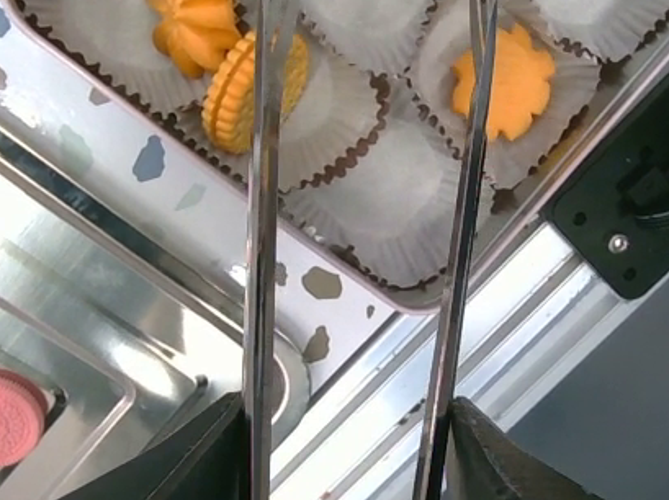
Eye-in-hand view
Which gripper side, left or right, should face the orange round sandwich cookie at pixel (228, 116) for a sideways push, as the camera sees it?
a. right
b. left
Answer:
b
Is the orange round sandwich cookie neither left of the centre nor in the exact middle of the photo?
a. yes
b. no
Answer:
b
